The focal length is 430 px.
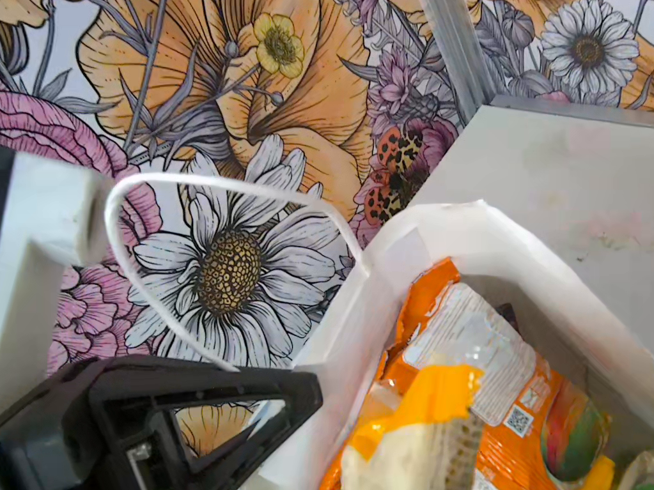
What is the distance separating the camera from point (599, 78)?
1.736 feet

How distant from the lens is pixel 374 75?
614 mm

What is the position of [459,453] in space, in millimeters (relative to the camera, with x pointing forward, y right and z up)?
(86, 29, -43)

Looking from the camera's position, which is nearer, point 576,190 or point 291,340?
point 576,190

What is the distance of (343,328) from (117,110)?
37.7 cm

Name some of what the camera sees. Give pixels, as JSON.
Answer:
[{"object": "yellow packet", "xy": [410, 447]}]

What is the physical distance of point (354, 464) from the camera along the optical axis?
0.347 ft

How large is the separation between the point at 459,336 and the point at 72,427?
0.518 feet

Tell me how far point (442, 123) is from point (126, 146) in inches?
17.50

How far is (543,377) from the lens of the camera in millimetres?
201

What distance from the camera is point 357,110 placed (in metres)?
0.616

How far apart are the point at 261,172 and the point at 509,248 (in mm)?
420

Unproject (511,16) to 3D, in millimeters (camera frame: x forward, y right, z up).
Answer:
(575, 248, 281)

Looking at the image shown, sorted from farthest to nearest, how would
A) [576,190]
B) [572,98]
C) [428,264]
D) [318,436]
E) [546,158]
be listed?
1. [572,98]
2. [546,158]
3. [576,190]
4. [428,264]
5. [318,436]

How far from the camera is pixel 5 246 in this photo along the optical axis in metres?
0.153

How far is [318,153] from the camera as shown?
60.0 centimetres

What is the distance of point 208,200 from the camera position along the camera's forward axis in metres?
0.544

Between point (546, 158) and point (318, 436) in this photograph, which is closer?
point (318, 436)
